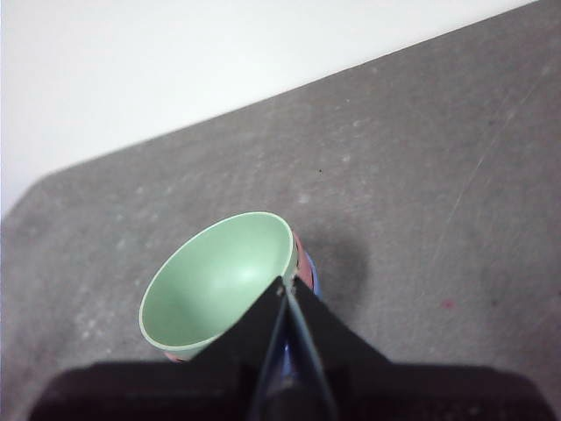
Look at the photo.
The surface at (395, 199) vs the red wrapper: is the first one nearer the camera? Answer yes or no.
not in the image

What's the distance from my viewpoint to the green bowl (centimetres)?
39

